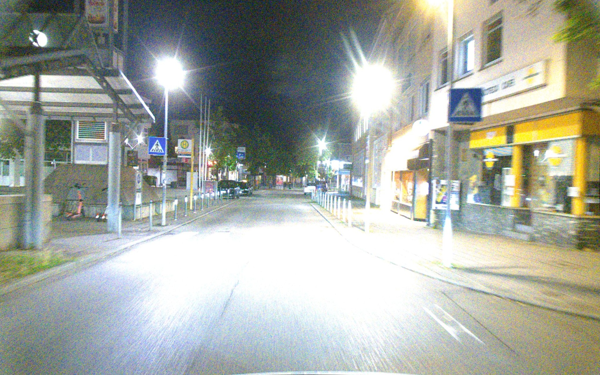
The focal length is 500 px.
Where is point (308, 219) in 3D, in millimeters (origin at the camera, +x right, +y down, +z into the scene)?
(153, 1480, 22148)

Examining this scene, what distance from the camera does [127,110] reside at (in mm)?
16305

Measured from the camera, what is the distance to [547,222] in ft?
42.8

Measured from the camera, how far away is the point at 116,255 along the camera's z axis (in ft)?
35.4

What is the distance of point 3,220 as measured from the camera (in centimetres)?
1019

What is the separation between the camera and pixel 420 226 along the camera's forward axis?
750 inches

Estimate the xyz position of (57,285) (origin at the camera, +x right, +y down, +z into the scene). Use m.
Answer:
(-3.65, 1.42, 7.45)

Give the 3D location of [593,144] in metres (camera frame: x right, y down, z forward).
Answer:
(6.74, -0.88, 11.80)

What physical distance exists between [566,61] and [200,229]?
11.9 metres

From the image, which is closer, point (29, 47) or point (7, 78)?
point (7, 78)

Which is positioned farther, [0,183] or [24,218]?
[0,183]

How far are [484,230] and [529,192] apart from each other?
2.14 meters

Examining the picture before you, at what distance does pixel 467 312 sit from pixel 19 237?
30.3 feet

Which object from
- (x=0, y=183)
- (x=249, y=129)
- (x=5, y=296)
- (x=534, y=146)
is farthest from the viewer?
(x=249, y=129)

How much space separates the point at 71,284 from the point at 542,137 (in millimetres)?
11627

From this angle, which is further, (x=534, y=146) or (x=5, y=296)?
(x=534, y=146)

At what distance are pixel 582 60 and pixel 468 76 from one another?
508 cm

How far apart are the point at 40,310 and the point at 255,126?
74.5 meters

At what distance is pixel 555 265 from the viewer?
9.60 m

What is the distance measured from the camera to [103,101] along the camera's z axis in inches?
621

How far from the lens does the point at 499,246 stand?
1226cm

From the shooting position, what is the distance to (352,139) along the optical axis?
65.9 meters

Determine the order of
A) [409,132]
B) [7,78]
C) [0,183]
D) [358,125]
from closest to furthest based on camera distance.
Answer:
[7,78]
[409,132]
[0,183]
[358,125]
